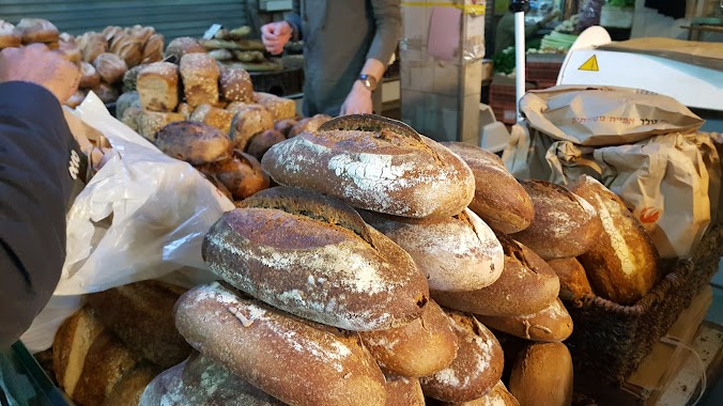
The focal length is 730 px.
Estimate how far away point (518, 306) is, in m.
1.096
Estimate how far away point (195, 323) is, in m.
0.917
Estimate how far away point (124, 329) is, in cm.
118.6
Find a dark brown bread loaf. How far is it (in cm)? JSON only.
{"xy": [316, 262], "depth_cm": 88.9}
